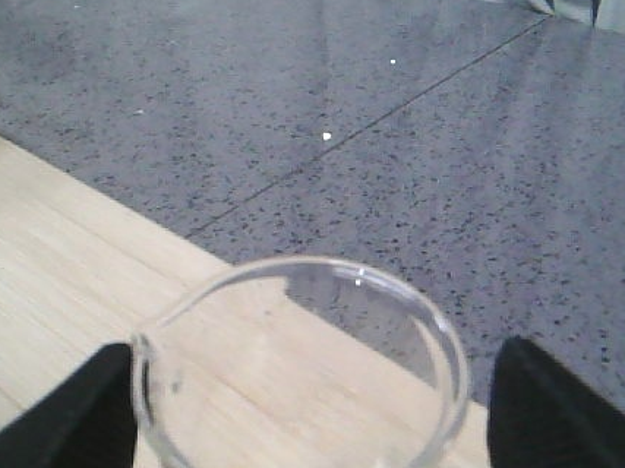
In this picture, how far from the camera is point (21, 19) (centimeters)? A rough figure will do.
45 cm
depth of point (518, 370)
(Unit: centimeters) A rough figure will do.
10 cm
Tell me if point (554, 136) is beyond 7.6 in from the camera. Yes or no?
yes
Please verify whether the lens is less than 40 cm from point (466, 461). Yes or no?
yes
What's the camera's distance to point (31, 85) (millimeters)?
372 mm
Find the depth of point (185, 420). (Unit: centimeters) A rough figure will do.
16 cm
